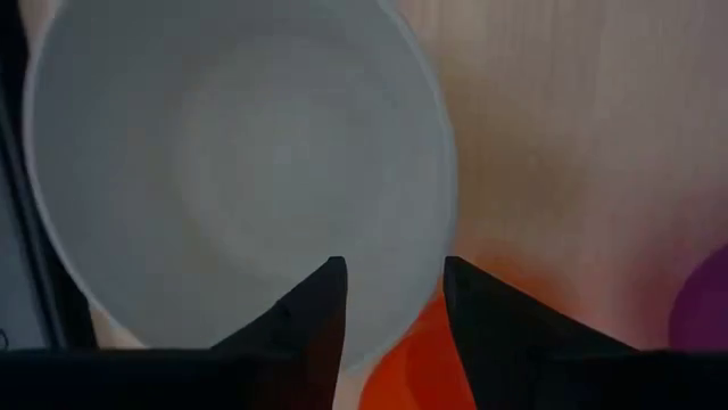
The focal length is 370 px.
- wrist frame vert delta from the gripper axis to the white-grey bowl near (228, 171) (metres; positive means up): 0.007
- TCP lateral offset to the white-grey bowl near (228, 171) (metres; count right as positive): -0.084
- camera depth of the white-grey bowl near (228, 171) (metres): 0.195
